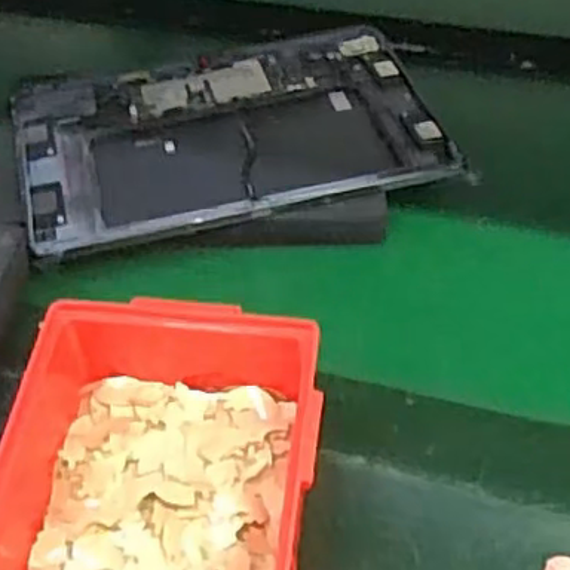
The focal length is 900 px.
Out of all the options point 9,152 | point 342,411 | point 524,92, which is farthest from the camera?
point 524,92

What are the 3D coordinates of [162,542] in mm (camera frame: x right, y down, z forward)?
(-50, 104, 377)

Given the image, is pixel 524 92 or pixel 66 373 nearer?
pixel 66 373

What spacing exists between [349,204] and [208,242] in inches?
3.27

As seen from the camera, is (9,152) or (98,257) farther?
(9,152)

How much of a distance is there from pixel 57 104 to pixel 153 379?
0.230 metres

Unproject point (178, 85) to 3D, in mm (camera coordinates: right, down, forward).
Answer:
(-71, -133, 590)

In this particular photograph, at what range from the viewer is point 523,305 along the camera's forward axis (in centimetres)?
50.1

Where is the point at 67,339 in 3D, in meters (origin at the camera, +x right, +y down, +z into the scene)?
(-0.097, 0.024, 0.402)

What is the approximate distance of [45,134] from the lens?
556mm

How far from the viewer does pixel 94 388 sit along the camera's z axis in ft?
1.413

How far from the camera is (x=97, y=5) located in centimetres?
72.5

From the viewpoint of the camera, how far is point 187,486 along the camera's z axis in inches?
15.36

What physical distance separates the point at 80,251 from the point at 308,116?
0.569ft

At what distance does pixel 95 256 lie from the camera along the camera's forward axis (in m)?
0.491

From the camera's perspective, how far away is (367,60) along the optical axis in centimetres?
60.6

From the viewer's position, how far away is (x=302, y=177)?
1.735 ft

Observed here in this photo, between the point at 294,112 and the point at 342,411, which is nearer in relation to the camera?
the point at 342,411

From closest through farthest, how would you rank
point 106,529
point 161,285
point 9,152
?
point 106,529, point 161,285, point 9,152

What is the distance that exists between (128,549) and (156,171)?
0.770 feet

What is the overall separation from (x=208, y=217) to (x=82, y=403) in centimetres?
13.2

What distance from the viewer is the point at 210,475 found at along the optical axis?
395 mm

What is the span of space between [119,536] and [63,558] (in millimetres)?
24
